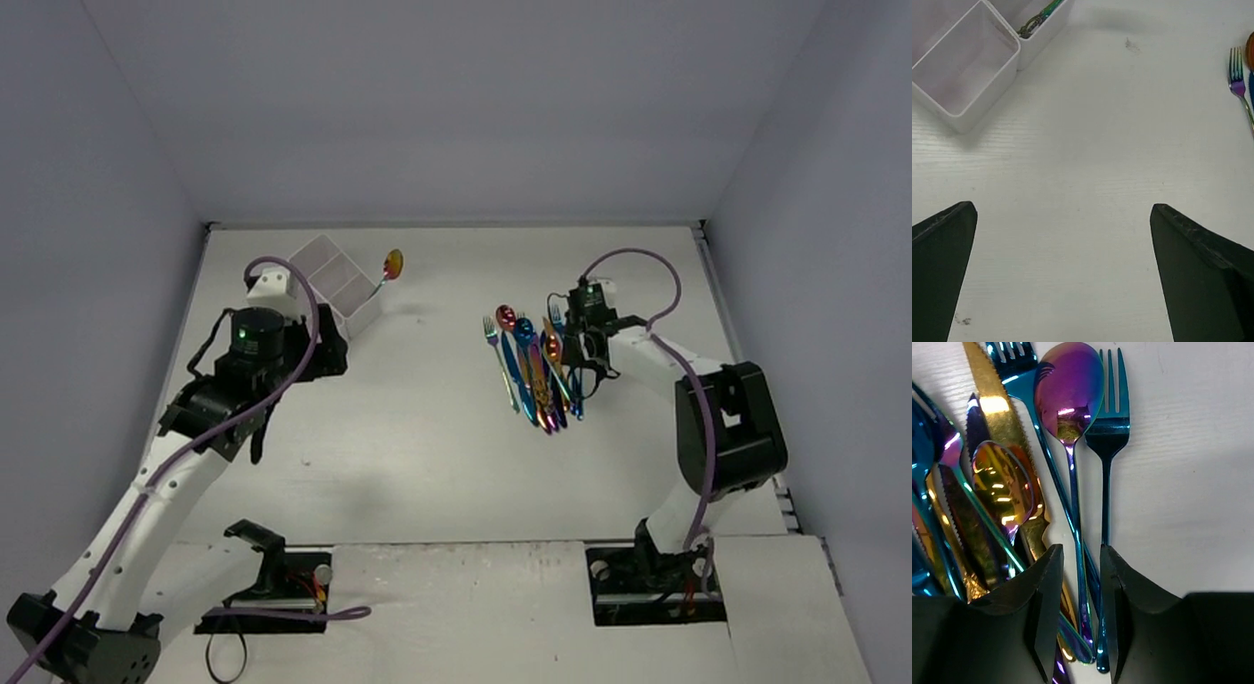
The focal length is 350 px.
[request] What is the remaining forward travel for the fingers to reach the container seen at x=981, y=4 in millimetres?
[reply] 215
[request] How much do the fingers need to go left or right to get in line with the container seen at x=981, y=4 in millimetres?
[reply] 76 left
